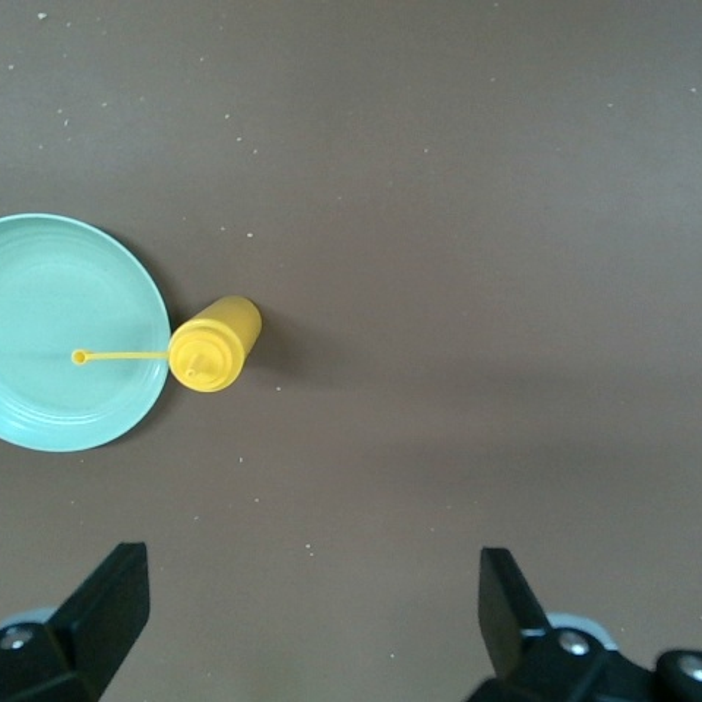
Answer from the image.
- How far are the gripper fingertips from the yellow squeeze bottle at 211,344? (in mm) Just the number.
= 204
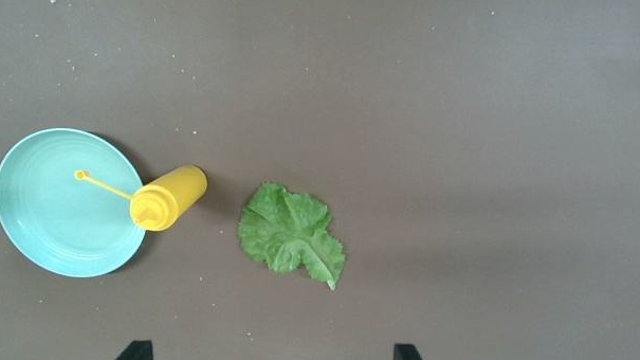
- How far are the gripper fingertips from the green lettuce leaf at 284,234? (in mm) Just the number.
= 385
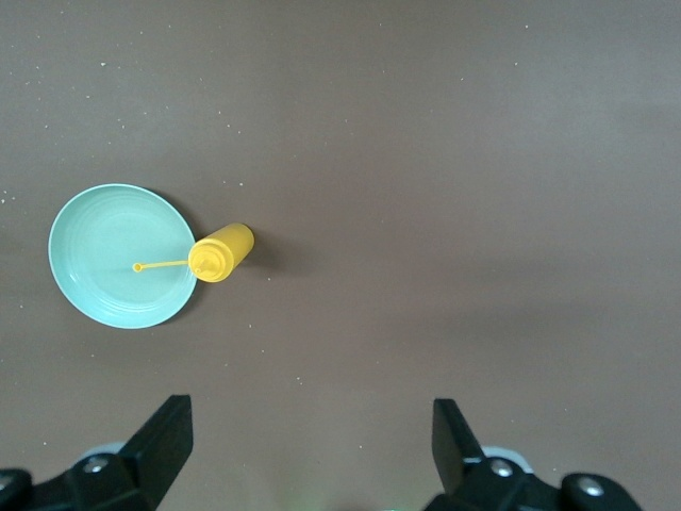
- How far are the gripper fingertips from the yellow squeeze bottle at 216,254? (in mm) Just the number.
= 290
